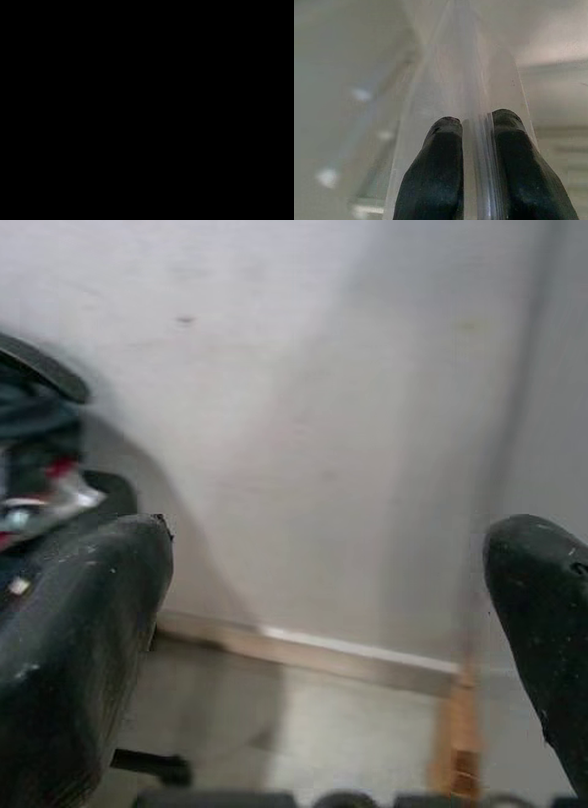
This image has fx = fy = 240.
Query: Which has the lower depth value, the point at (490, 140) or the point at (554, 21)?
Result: The point at (490, 140)
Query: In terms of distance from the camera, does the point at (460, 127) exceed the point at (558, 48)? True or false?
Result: False
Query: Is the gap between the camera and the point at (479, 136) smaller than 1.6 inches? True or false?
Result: False
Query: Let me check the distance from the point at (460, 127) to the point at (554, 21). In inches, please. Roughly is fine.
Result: 11 inches
